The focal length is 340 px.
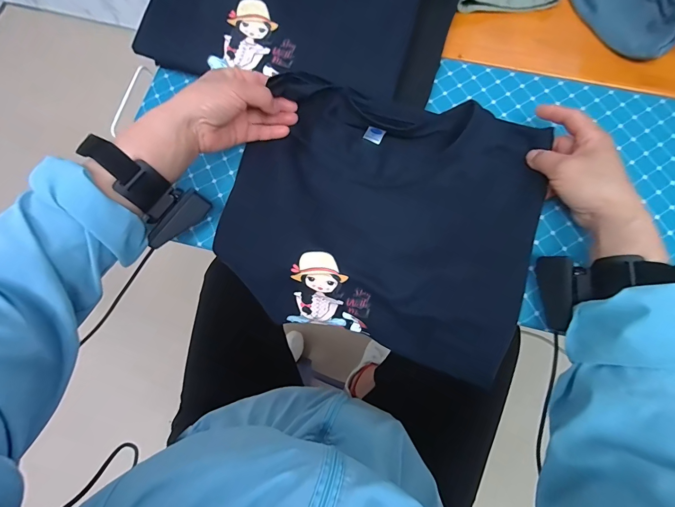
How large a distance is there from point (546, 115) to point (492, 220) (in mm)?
127

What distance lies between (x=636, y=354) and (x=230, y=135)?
402mm

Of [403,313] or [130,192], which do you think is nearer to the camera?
[130,192]

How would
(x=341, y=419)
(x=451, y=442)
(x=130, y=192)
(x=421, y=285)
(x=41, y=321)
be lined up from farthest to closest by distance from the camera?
1. (x=451, y=442)
2. (x=341, y=419)
3. (x=421, y=285)
4. (x=130, y=192)
5. (x=41, y=321)

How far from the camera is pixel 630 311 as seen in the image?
0.249 meters

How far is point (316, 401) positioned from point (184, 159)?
308 mm

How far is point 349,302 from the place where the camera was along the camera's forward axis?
0.348m

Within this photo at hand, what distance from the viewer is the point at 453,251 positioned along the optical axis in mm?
338

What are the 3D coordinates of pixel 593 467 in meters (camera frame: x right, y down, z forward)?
(0.180, 0.150, 0.238)

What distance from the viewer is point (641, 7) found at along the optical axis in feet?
1.344

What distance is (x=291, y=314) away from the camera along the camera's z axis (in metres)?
0.364

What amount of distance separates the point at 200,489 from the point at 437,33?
1.600 ft

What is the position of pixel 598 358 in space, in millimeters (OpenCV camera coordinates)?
(204, 82, 265)

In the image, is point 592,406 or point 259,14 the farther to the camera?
point 259,14

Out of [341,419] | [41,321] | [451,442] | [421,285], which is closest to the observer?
[41,321]

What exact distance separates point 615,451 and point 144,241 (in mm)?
412

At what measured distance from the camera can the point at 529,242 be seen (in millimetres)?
339

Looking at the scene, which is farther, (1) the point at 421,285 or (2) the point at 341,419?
(2) the point at 341,419

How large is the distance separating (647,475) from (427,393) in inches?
14.17

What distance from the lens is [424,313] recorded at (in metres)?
0.330

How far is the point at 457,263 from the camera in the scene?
1.098 ft

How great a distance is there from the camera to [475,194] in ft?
1.153

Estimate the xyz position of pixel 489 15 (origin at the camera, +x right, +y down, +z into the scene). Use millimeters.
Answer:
(194, -302, 432)
